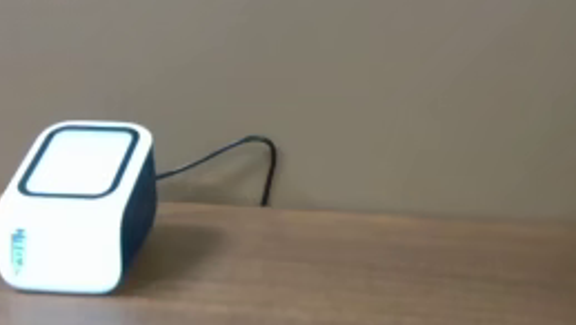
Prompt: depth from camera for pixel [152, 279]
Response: 0.525 m

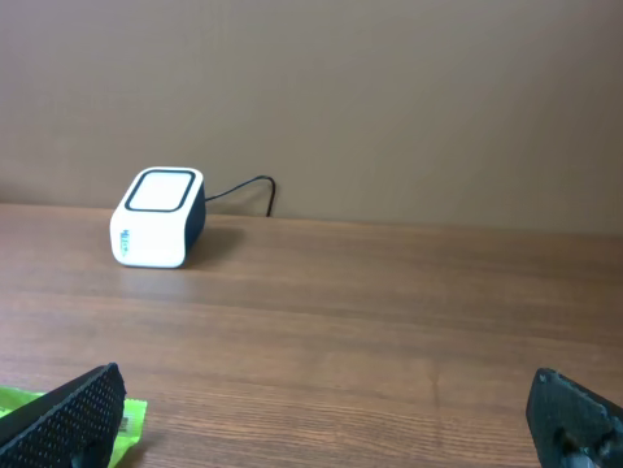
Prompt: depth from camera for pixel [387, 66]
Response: 0.536 m

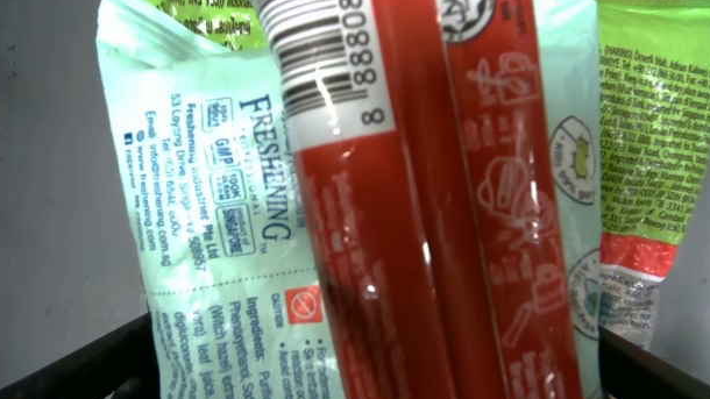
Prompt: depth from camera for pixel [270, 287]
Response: 0.059 m

